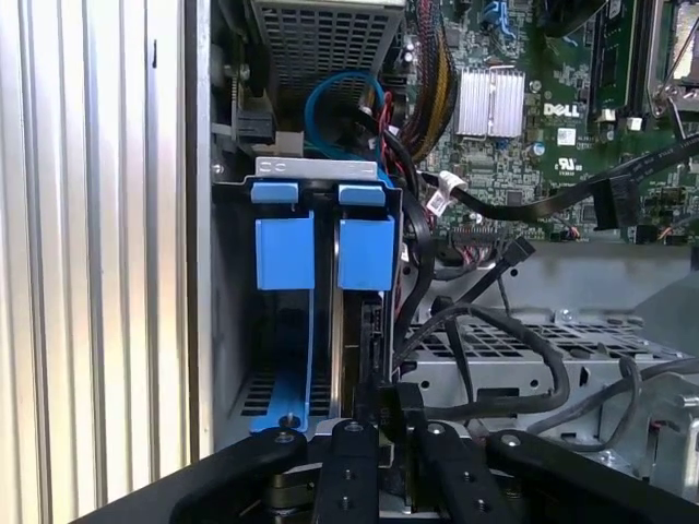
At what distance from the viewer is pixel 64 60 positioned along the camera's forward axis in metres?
0.28

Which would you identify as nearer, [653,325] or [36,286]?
[653,325]

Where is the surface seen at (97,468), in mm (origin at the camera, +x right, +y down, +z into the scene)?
(-186, 149, 314)

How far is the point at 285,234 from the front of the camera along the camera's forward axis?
0.515 feet

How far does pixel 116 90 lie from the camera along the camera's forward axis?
290 millimetres

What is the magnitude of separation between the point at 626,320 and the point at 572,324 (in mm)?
48

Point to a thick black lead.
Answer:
(492, 406)

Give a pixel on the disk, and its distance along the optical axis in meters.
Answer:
[367, 252], 0.161 meters

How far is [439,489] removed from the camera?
0.291 ft

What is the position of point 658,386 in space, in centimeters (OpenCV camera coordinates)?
(14.2, 5.6, 19.7)

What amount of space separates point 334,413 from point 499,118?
0.22 m

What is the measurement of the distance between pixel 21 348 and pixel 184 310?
0.382ft

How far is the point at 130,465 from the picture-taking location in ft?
1.04

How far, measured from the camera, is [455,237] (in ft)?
0.98

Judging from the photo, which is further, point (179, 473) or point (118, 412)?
point (118, 412)

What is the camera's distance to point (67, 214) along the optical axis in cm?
29.4

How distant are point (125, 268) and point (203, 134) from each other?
0.658 ft

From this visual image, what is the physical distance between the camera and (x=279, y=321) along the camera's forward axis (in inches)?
11.98
